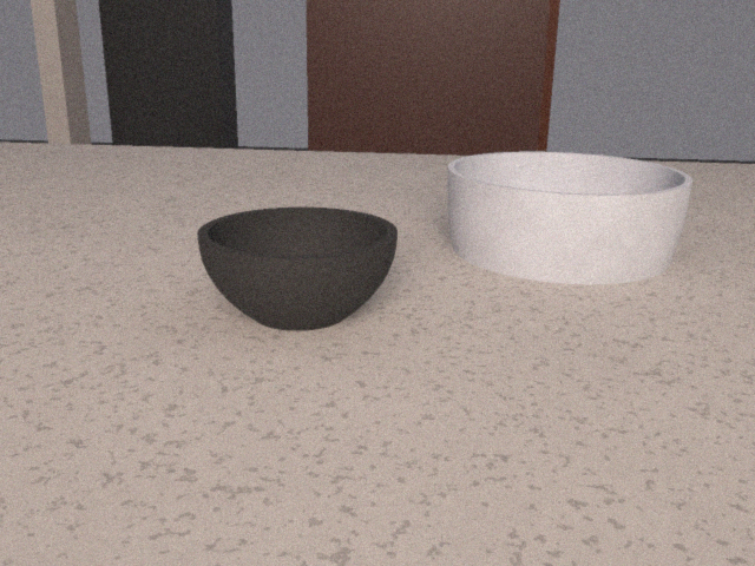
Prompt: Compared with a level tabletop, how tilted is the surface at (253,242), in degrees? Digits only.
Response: 72

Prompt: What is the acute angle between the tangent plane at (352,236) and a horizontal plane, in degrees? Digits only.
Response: 76

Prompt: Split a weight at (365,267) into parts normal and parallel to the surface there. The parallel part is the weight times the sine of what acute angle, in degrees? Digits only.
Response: 82

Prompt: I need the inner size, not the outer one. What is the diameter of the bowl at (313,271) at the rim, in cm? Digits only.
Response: 8.1

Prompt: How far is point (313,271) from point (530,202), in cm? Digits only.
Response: 14.1

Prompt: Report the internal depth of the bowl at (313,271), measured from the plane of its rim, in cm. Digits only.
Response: 3.7

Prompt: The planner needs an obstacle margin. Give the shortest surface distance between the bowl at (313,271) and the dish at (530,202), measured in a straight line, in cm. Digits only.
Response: 7.1

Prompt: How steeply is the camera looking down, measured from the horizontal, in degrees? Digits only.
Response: 19

